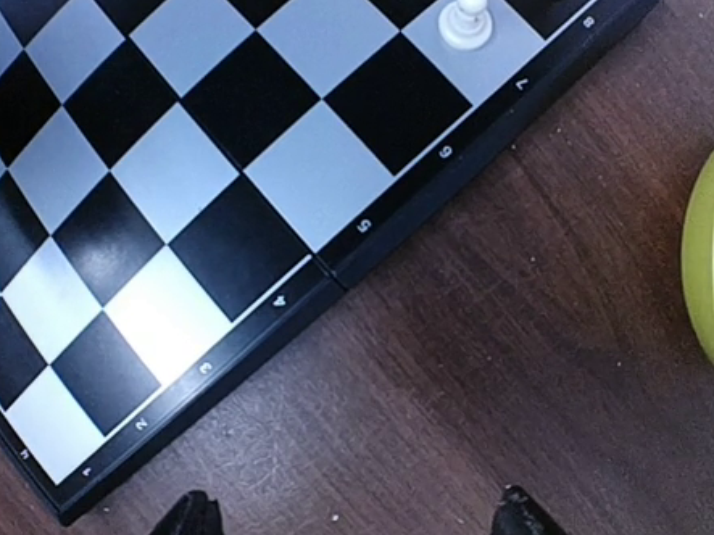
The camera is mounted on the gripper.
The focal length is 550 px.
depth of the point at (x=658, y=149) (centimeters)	16.4
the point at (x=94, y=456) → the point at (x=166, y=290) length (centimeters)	6.7
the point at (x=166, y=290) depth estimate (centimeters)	16.2
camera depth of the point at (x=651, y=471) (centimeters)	16.9
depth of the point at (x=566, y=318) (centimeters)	16.9
